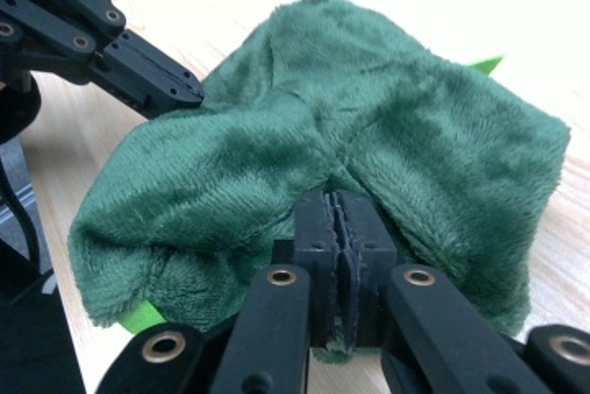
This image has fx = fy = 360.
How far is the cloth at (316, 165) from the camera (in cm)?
10.4
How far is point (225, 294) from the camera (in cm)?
9.8
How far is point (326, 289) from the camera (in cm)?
7.8
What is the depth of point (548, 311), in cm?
12.7
